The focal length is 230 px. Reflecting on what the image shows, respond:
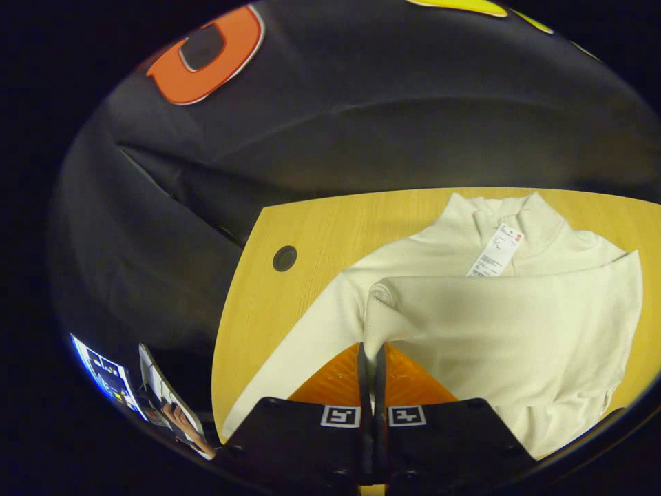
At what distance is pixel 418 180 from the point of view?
33.7 centimetres

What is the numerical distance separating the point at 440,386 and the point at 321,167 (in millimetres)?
389

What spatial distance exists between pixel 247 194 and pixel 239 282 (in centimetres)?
24.0

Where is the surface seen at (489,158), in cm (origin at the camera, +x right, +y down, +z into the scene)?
(23.2, -16.1, 24.2)

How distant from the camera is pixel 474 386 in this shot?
14.0 cm

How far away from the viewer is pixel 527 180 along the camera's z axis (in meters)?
0.243

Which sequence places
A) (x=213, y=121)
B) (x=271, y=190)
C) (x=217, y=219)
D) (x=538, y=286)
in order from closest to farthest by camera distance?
1. (x=538, y=286)
2. (x=213, y=121)
3. (x=271, y=190)
4. (x=217, y=219)

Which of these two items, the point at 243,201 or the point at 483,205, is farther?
the point at 243,201

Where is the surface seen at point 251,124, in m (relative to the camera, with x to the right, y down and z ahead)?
(-0.149, -0.239, 0.308)

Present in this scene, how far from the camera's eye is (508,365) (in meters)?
0.137

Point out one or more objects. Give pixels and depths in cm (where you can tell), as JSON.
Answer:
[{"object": "lit screen", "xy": [103, 373]}, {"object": "white tag", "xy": [499, 251], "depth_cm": 22.4}]

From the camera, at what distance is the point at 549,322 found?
0.136m

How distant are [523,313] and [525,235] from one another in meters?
0.131

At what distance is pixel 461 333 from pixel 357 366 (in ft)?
0.429

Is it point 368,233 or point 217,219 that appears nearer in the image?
point 368,233

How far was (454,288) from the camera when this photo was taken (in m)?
0.194

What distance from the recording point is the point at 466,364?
0.511ft

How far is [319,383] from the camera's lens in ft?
0.297
